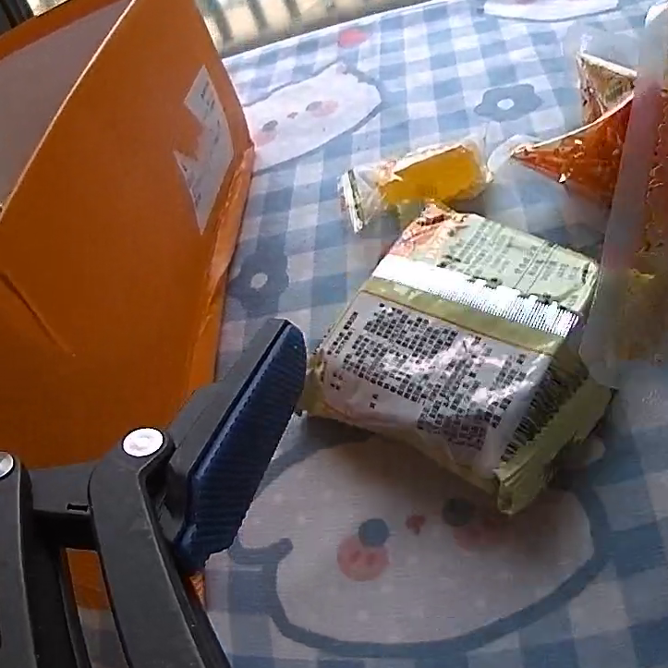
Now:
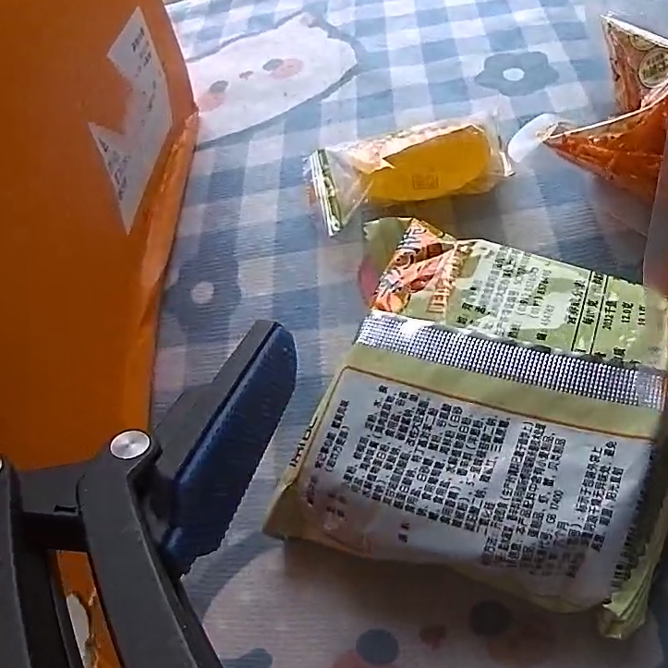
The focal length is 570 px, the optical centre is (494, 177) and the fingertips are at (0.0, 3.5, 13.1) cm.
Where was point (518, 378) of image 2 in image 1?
[470, 305]
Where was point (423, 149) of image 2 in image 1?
[425, 165]
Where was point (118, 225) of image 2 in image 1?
[195, 229]
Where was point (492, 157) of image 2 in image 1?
[479, 170]
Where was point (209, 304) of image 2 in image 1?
[263, 288]
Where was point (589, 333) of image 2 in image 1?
[529, 281]
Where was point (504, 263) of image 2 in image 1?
[483, 231]
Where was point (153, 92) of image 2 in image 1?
[218, 130]
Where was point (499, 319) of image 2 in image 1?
[469, 266]
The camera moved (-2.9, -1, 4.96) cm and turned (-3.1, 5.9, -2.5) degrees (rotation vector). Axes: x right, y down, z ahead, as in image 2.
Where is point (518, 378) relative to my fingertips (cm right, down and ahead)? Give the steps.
Same point in image 1: (470, 305)
Lens distortion: small
With the camera's turn undone = (470, 305) rotated by (3.1, -5.9, 2.5) degrees = (406, 272)
Disparity in x = 406 - 518 = -112 px
Pixels from centre = 406 - 494 = -88 px
Depth = (focal length · move right - pixels from centre · move ahead) / disparity = (570 · (-2.9) - (-88) · 4.96) / (-112) = (-1653 - (-436.48)) / (-112) = -1216.52 / (-112) = 10.9 cm
Right of the camera ≈ 0.5 cm
Down from the camera ≈ 4.0 cm
From the fingertips = (right, down, depth) - fingertips = (0.5, 4.0, 10.9) - (0.0, 3.5, 13.1) = (0.5, 0.5, -2.2) cm
Between the fingers? yes
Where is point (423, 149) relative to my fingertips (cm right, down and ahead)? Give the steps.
Same point in image 1: (425, 165)
Lens distortion: small
With the camera's turn undone = (425, 165) rotated by (3.1, -5.9, 2.5) degrees = (365, 129)
Disparity in x = 365 - 423 = -58 px
Pixels from centre = 365 - 494 = -129 px
Depth = (focal length · move right - pixels from centre · move ahead) / disparity = (570 · (-2.9) - (-129) · 4.96) / (-58) = (-1653 - (-639.84)) / (-58) = -1013.16 / (-58) = 17.5 cm
Right of the camera = (x - centre x) · depth / focal length = (423 - 494) · 17.5 / 570 = -2.2 cm
Down from the camera = (y - centre y) · depth / focal length = (149 - 177) · 17.5 / 570 = -0.9 cm
From the fingertips = (right, down, depth) - fingertips = (-2.2, -0.9, 17.5) - (0.0, 3.5, 13.1) = (-2.2, -4.4, 4.4) cm
Between the fingers? no
